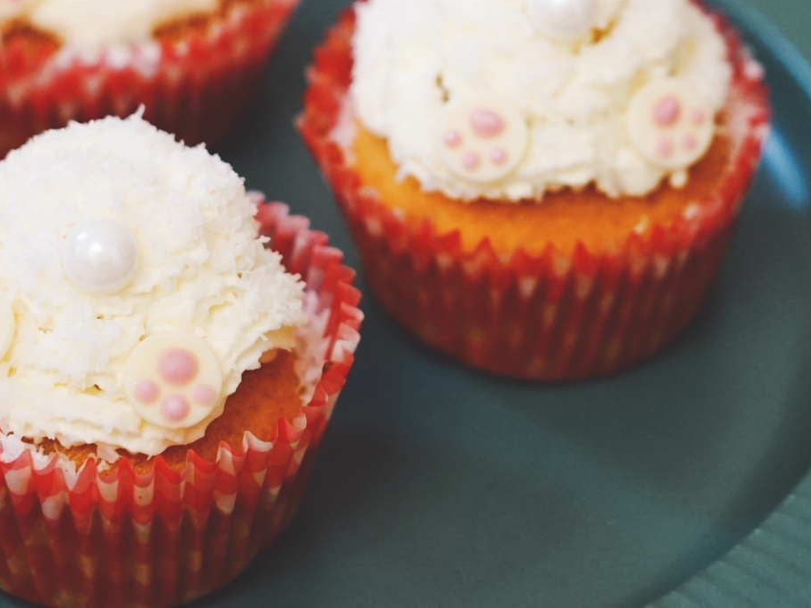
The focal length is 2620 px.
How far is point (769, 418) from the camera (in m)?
0.40
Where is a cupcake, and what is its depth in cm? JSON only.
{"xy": [539, 138], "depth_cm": 39.1}
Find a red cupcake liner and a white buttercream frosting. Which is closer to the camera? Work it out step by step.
Red cupcake liner: pixel (553, 280), depth ≈ 39.5 cm
White buttercream frosting: pixel (103, 330), depth ≈ 35.6 cm
Compare the depths: 35.6 < 39.5
Closer: white buttercream frosting
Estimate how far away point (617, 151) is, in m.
0.39
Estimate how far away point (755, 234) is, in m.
0.43
